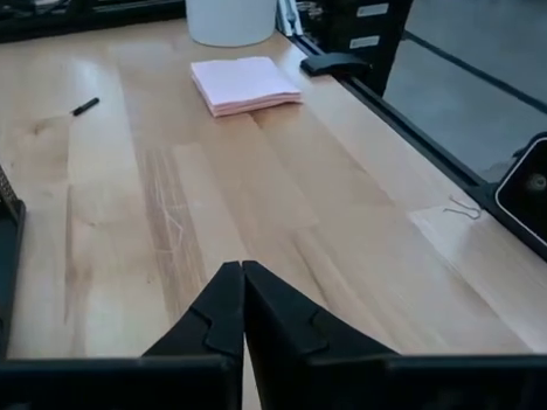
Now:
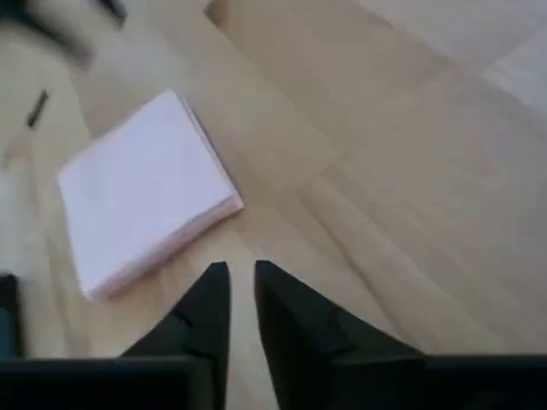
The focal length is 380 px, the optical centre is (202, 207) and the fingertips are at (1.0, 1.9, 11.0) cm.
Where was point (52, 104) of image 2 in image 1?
[100, 107]
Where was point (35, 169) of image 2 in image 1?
[70, 144]
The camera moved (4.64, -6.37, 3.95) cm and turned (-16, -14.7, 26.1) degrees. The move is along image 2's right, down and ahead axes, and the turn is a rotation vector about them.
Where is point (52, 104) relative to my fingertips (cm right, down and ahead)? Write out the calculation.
Match in image 1: (100, 107)
Lens distortion: small
With the camera's turn undone = (100, 107) rotated by (16, 14.7, -26.1) degrees = (133, 32)
Shift in x = 133 - 52 = 81 px
Pixels from centre = 133 - 202 = -69 px
Depth = (focal length * move right - pixels from centre * move ahead) / shift = (380 * 4.64 - (-69) * 3.95) / 81 = (1763.2 - (-272.55)) / 81 = 2035.75 / 81 = 25.1 cm
Right of the camera = (x - centre x) * depth / focal length = (52 - 202) * 25.1 / 380 = -9.9 cm
Down from the camera = (y - centre y) * depth / focal length = (104 - 207) * 25.1 / 380 = -6.8 cm
From the fingertips = (right, down, depth) - fingertips = (-9.9, -6.8, 25.1) - (1.0, 1.9, 11.0) = (-10.9, -8.7, 14.1) cm
Between the fingers? no
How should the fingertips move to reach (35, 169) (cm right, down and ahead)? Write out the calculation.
Match in image 1: (70, 144)
Lens distortion: small
With the camera's turn undone = (70, 144) rotated by (16, 14.7, -26.1) degrees = (127, 83)
Shift in x = 127 - 35 = 92 px
Pixels from centre = 127 - 202 = -75 px
Depth = (focal length * move right - pixels from centre * move ahead) / shift = (380 * 4.64 - (-75) * 3.95) / 92 = (1763.2 - (-296.25)) / 92 = 2059.45 / 92 = 22.4 cm
Right of the camera = (x - centre x) * depth / focal length = (35 - 202) * 22.4 / 380 = -9.8 cm
Down from the camera = (y - centre y) * depth / focal length = (169 - 207) * 22.4 / 380 = -2.2 cm
From the fingertips = (right, down, depth) - fingertips = (-9.8, -2.2, 22.4) - (1.0, 1.9, 11.0) = (-10.8, -4.1, 11.4) cm
Between the fingers? no
